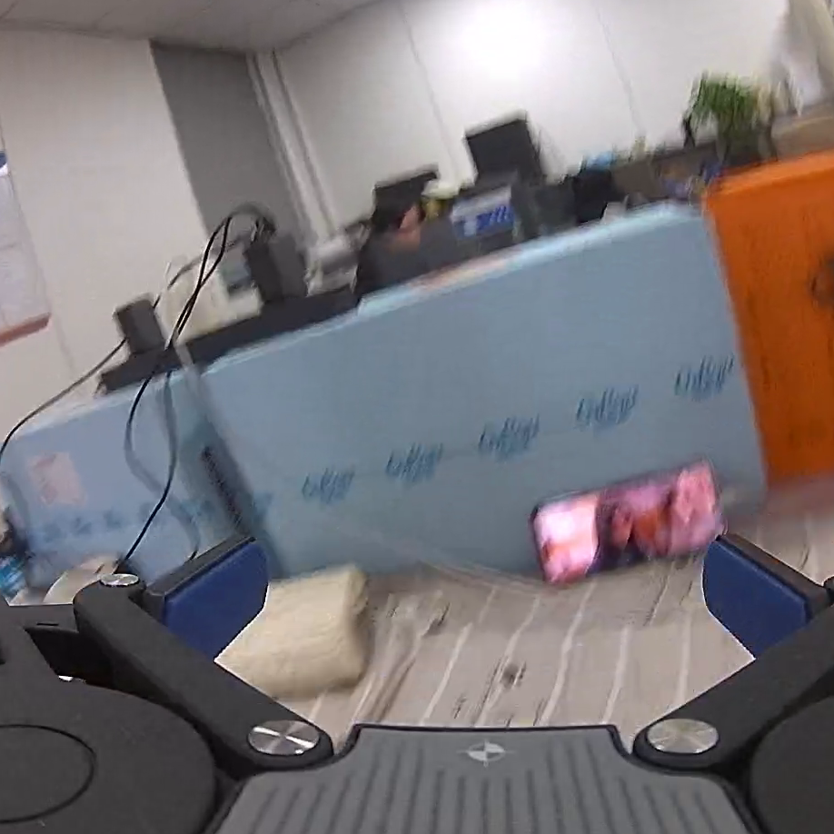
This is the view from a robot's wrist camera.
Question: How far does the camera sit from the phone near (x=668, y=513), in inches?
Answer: Approximately 22.6 in.

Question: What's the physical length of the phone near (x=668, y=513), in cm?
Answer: I'd guess 16.7 cm.

